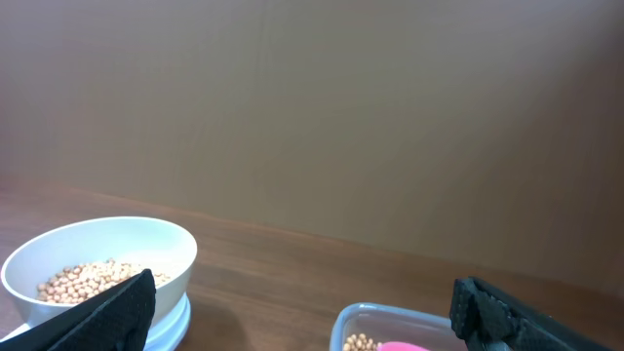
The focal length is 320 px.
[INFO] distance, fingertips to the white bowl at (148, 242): 37.0 cm.
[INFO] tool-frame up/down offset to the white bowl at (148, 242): Down: 17.3 cm.
